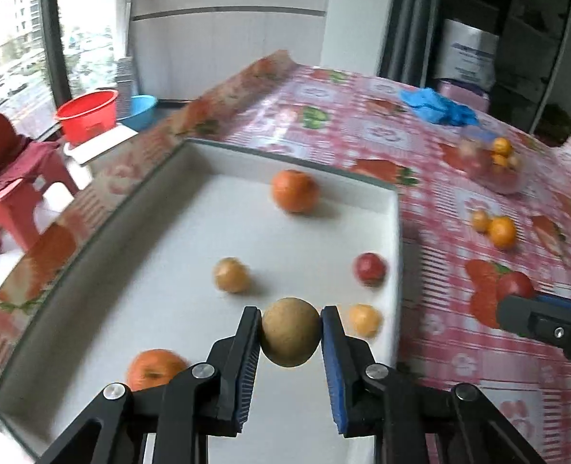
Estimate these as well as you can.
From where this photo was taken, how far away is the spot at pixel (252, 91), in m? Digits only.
0.454
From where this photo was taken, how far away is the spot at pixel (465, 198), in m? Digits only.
0.305
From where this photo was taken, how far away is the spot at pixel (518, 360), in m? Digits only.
0.165
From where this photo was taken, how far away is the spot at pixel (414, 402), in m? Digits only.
0.059
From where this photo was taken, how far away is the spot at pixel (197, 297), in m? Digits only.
0.191
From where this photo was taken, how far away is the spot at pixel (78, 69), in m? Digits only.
1.322
